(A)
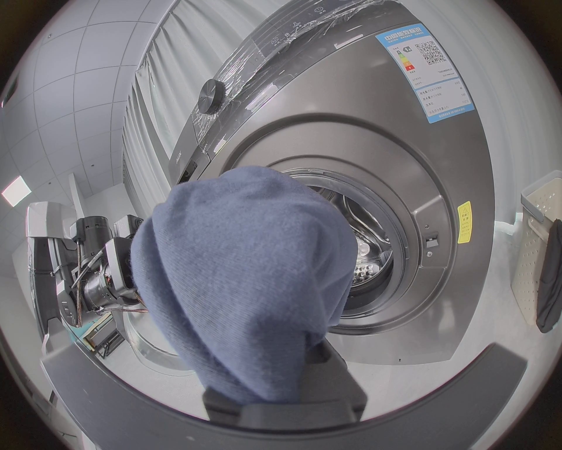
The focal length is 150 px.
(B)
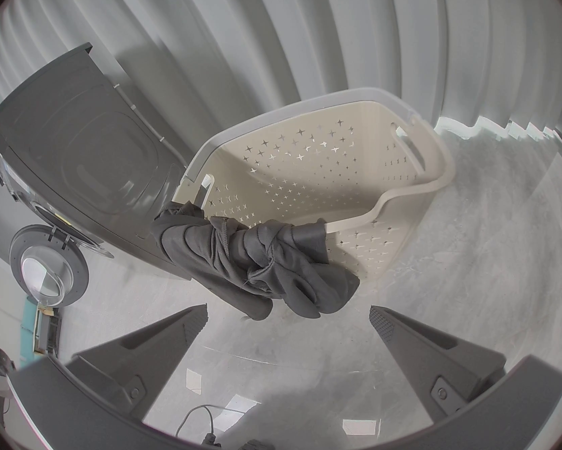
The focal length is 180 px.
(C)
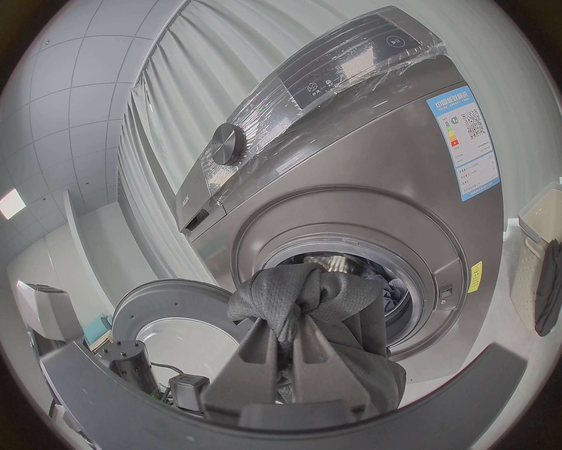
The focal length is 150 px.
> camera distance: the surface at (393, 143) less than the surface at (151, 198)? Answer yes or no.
Yes.
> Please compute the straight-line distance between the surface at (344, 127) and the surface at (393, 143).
5.1cm.
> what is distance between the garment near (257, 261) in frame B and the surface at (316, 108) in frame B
28.9cm.
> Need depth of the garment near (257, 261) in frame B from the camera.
19.3cm.
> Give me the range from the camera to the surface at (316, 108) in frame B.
28.4cm.
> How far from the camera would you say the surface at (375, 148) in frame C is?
12.8cm.
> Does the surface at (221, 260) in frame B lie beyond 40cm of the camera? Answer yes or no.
No.
